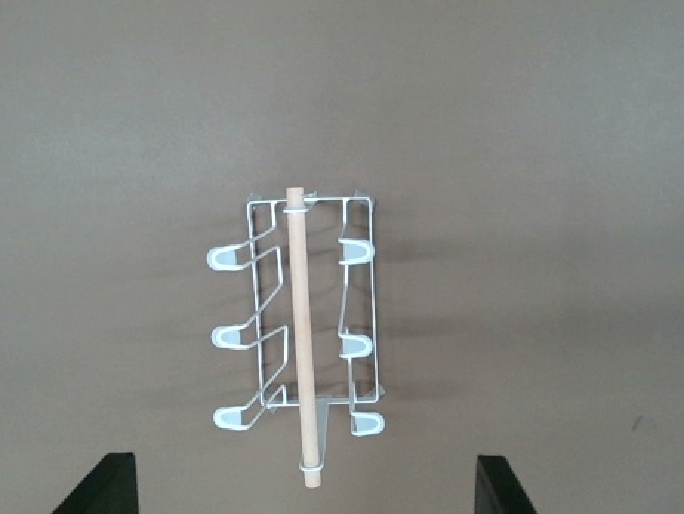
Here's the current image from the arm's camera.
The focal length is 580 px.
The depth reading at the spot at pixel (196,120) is sixty-one centimetres.
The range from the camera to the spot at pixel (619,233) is sixty-two centimetres.
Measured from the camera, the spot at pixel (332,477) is sixty-six centimetres away.
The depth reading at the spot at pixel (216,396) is sixty-five centimetres.
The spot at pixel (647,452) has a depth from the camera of sixty-five centimetres.
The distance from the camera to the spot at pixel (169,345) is sixty-four centimetres.
